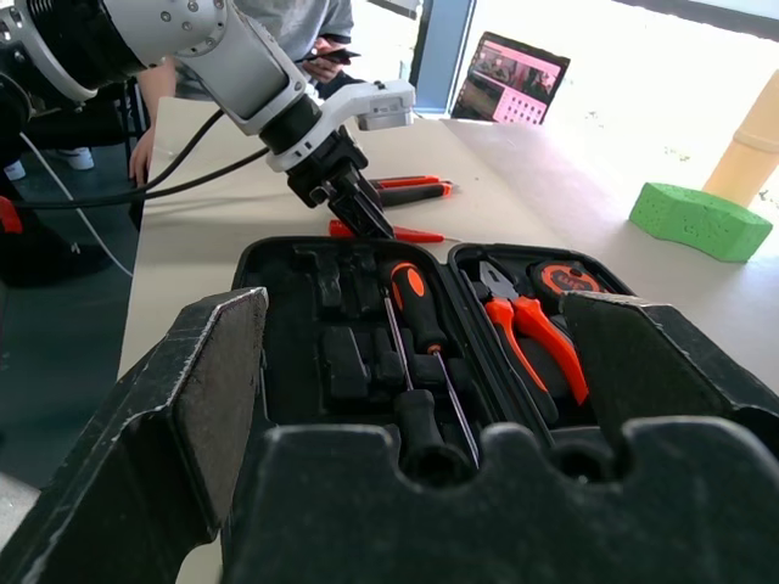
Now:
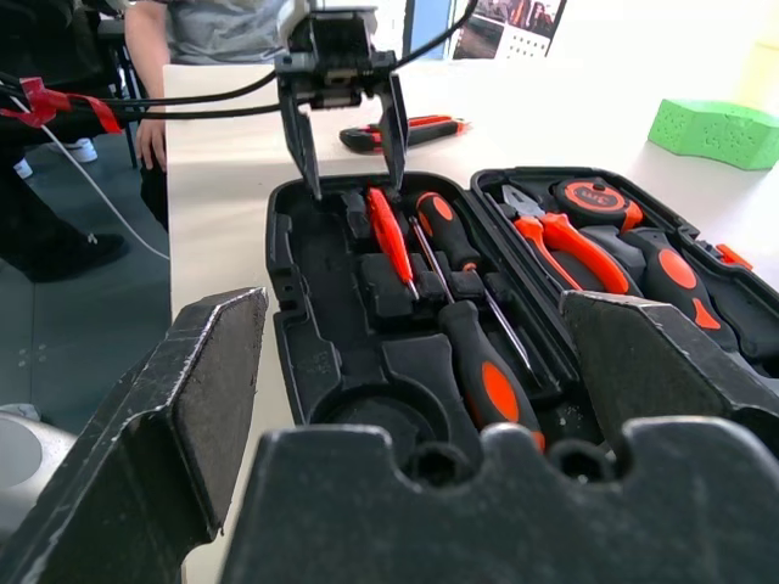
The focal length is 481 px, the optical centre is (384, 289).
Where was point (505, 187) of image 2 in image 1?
[483, 264]
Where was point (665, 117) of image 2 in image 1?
[646, 201]
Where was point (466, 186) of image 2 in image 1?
[443, 261]
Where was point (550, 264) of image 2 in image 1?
[515, 354]
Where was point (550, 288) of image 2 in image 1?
[511, 383]
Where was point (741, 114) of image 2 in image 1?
[719, 207]
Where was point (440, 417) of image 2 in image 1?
hidden
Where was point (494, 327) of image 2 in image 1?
[450, 419]
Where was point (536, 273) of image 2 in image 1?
[499, 363]
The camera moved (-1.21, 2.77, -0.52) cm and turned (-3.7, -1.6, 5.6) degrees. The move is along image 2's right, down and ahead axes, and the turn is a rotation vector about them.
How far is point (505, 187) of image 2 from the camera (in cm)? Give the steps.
Match in image 1: (483, 264)
Lens distortion: small
Corrected for the turn = (483, 264) rotated by (3.7, 1.6, -5.6) degrees = (493, 222)
Shift in y = 222 - 187 = 35 px
Pixels from centre = 222 - 289 = -67 px
Depth = (focal length × move down - pixels from centre × move ahead) / shift = (481 × 2.77 - (-67) × (-0.52)) / 35 = (1332.37 - 34.84) / 35 = 1297.53 / 35 = 37.1 cm
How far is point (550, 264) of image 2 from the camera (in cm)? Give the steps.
Match in image 1: (515, 354)
Lens distortion: small
Corrected for the turn = (515, 354) rotated by (3.7, 1.6, -5.6) degrees = (533, 309)
Shift in y = 309 - 264 = 45 px
Pixels from centre = 309 - 289 = 20 px
Depth = (focal length × move down - pixels from centre × move ahead) / shift = (481 × 2.77 - 20 × (-0.52)) / 45 = (1332.37 - (-10.4)) / 45 = 1342.77 / 45 = 29.8 cm
